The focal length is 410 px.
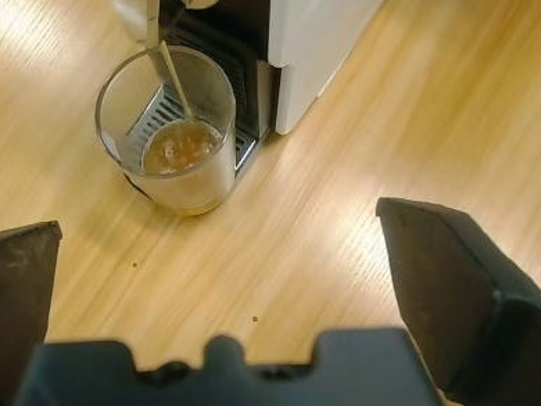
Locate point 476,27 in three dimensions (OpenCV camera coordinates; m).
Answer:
(0.159, -0.136, 0.365)

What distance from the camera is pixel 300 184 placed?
1.051 ft

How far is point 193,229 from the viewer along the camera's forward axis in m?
0.306

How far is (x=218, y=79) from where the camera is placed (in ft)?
0.768

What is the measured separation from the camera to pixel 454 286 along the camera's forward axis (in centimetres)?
9.1

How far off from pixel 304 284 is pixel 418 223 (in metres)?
0.197

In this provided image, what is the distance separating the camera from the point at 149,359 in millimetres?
276

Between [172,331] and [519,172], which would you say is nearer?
[172,331]

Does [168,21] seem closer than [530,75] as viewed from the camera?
Yes

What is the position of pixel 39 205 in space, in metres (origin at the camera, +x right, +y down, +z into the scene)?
(-0.181, 0.001, 0.305)

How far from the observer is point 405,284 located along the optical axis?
111 mm

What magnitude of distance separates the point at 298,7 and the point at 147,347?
228mm

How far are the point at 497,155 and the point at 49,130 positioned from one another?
345mm

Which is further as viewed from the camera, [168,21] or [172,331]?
[172,331]

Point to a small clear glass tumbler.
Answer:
[168, 129]

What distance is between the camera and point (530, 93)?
34.9 cm

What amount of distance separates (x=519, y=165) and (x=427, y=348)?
0.917 feet

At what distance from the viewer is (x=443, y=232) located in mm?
98
